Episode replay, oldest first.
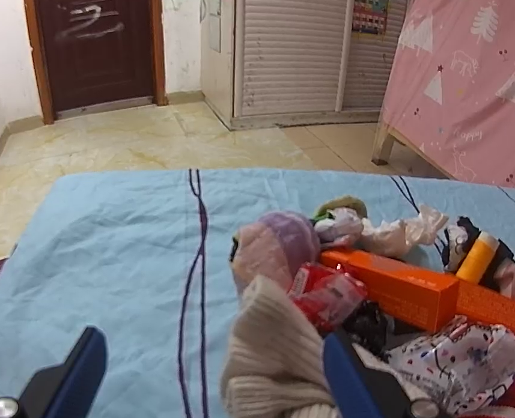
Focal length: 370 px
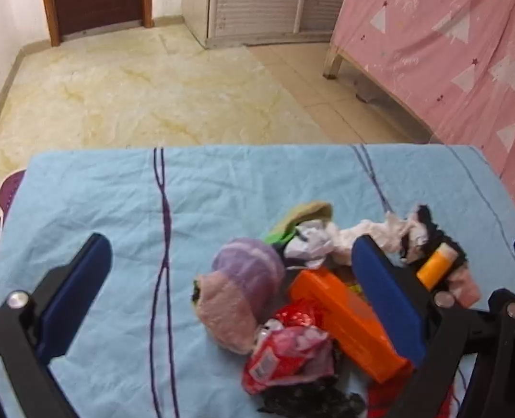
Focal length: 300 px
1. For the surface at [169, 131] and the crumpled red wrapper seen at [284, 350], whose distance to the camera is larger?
The surface at [169, 131]
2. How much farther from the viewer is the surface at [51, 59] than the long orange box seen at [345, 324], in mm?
1442 mm
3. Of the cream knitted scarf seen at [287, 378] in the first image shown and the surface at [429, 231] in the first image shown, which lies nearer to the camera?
The cream knitted scarf seen at [287, 378] in the first image shown
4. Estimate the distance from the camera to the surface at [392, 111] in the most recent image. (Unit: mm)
1619 mm
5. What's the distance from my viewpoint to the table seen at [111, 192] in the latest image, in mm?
226 mm
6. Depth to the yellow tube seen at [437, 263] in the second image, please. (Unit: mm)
188 mm
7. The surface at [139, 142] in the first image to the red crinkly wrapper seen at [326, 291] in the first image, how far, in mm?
2072 mm
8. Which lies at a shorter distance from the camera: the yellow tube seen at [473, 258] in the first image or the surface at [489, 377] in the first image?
The surface at [489, 377] in the first image
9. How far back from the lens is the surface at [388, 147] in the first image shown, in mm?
1996 mm
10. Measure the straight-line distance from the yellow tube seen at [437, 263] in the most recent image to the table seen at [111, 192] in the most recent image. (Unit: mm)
264 mm
